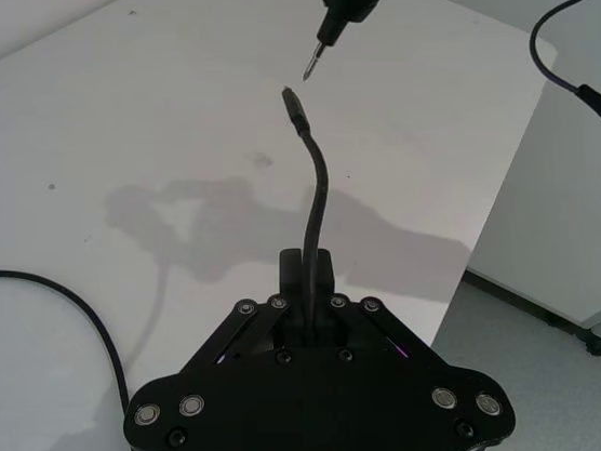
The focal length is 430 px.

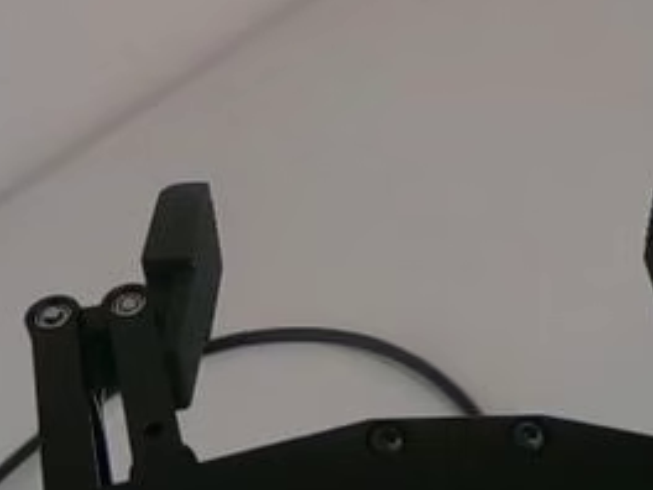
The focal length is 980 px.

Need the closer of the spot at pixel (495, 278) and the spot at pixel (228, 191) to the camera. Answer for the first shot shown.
The spot at pixel (228, 191) is in front.
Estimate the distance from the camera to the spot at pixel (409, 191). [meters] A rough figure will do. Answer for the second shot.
Its depth is about 0.42 metres.
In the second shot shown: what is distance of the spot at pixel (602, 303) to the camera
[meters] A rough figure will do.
I'd estimate 0.34 metres.
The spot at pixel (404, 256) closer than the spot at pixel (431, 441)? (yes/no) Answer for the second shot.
No
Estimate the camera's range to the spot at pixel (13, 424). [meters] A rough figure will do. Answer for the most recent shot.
It's about 0.39 metres away.
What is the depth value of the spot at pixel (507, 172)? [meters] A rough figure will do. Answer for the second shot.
The spot at pixel (507, 172) sits about 0.41 metres away.
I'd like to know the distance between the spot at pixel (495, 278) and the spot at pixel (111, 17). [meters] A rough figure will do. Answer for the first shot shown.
About 1.12 metres apart.
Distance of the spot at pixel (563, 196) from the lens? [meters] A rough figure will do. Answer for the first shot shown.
About 0.91 metres.
